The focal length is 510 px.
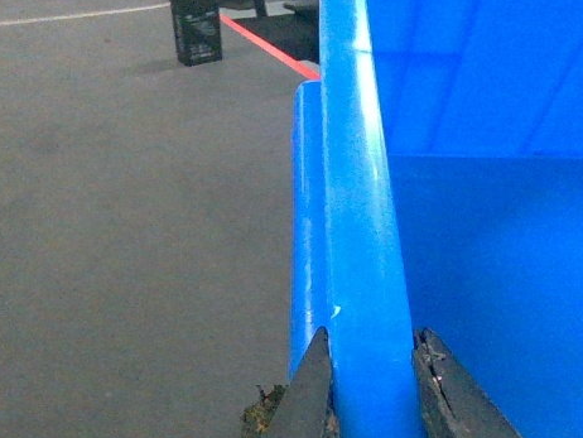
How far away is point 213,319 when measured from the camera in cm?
45.5

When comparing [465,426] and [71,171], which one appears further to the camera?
[71,171]

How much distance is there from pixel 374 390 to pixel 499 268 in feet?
0.729

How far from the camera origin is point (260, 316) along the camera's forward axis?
458 mm

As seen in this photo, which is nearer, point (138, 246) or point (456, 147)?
point (456, 147)

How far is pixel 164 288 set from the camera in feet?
1.607

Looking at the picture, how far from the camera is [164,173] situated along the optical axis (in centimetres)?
67.0

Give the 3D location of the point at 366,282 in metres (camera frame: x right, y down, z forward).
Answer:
(0.015, 0.012, 0.098)

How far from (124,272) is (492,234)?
1.175ft

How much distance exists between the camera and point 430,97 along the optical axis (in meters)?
0.281

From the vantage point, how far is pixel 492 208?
29.9cm

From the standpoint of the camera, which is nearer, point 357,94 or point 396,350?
point 396,350

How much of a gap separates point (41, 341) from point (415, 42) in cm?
37.4

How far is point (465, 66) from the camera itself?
10.31 inches

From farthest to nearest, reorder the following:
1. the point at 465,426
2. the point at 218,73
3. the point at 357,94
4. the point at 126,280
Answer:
the point at 218,73 > the point at 126,280 > the point at 357,94 > the point at 465,426

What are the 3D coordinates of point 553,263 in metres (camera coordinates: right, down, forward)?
(0.150, 0.025, 0.281)

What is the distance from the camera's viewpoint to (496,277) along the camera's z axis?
0.907 feet

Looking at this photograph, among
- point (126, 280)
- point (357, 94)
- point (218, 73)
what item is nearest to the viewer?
point (357, 94)

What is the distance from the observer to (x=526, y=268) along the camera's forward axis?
279 millimetres

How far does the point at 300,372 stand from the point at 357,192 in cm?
4.6

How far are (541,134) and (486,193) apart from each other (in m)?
0.050

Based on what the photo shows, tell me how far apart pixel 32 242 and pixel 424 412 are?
0.550 m

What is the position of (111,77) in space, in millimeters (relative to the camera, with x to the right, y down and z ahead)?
(-314, -249, 929)
